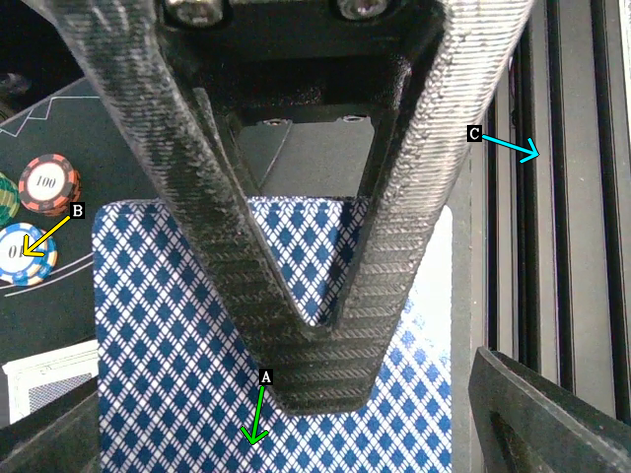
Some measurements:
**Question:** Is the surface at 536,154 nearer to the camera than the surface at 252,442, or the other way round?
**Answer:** The surface at 252,442

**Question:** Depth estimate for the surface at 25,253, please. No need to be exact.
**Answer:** 257 millimeters

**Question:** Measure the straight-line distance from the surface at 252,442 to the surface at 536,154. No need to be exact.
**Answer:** 254 millimeters

